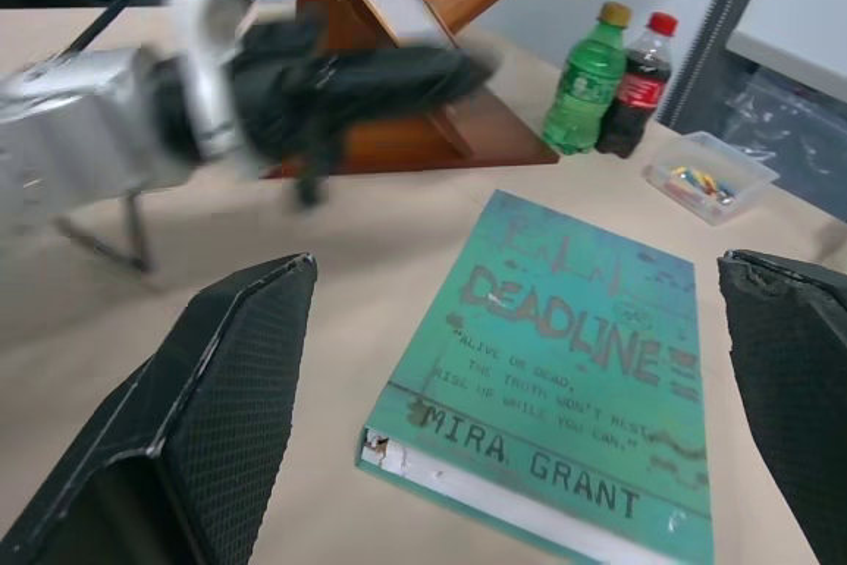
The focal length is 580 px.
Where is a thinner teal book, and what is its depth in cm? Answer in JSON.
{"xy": [539, 407], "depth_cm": 30.3}
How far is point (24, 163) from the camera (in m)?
0.224
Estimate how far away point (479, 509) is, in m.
0.277
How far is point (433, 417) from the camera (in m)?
0.281
